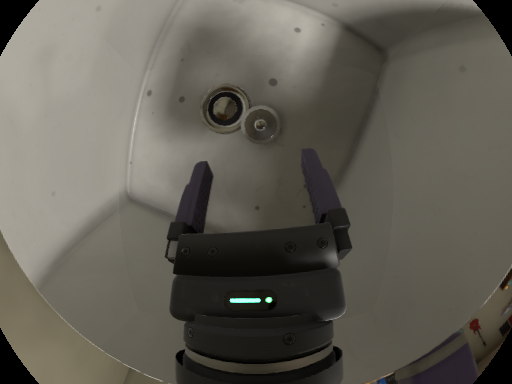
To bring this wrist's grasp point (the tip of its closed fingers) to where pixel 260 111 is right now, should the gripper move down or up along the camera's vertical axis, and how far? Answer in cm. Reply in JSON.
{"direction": "up", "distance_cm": 11.1}

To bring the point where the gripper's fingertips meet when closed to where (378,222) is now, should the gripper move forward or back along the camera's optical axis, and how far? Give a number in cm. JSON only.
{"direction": "forward", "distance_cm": 6.3}

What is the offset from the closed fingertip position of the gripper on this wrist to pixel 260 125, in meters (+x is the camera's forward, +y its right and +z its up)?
(0.130, 0.008, 0.081)

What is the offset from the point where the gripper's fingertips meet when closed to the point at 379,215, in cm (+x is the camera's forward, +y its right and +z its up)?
(6.5, 16.7, -5.4)

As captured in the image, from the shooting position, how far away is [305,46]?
0.725 ft

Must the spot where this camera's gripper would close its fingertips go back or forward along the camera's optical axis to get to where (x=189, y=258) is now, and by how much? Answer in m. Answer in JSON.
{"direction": "back", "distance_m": 0.062}

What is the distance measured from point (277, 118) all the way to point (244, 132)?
0.060 metres

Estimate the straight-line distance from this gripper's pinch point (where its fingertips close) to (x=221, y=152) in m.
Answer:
0.192

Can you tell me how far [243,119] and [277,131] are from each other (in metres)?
0.061

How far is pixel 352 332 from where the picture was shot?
148 millimetres

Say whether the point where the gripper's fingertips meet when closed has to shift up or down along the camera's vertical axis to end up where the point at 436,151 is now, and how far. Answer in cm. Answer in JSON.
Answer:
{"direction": "up", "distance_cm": 2.4}

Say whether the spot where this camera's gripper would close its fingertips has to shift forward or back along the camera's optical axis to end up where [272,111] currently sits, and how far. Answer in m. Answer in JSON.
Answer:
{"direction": "forward", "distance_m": 0.139}

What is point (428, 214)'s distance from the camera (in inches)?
4.65

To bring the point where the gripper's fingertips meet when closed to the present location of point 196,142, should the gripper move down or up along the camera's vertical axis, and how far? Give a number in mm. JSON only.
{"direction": "up", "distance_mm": 68}

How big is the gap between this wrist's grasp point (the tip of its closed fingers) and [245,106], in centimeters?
18.8

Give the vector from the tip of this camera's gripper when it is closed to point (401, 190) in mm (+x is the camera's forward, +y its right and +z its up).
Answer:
(37, 183, -20)

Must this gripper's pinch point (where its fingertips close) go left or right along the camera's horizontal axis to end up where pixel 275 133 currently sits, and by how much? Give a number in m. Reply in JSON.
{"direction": "right", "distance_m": 0.034}

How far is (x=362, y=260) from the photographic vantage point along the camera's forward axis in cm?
19.5

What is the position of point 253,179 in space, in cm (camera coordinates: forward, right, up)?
(32.2, -0.5, 2.3)

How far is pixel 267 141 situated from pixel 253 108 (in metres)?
0.061
